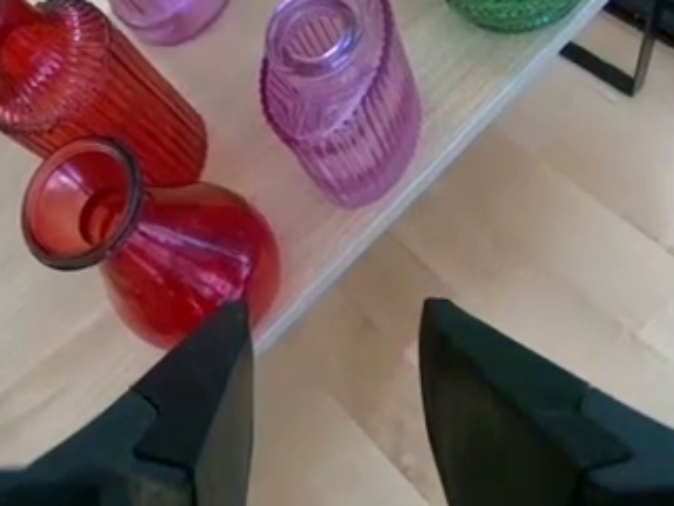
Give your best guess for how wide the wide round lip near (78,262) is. Close to 4.2 cm.
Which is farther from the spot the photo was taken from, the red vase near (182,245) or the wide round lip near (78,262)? Farther: the red vase
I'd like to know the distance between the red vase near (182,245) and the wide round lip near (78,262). Close to 4.3 cm.
